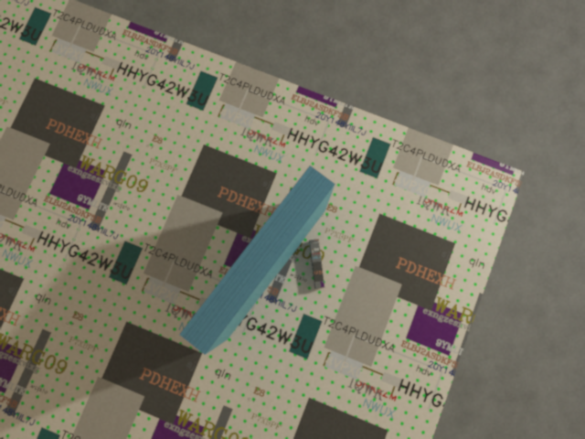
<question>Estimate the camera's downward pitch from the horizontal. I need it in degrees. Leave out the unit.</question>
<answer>82</answer>
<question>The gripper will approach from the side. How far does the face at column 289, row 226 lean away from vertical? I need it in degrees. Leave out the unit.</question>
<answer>90</answer>
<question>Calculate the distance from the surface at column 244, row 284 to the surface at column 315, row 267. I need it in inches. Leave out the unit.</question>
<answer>7.2</answer>
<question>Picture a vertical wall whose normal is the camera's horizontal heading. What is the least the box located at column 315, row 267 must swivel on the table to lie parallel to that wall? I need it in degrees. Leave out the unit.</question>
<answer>83</answer>
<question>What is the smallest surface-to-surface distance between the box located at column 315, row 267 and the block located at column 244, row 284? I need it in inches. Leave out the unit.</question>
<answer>0.3</answer>
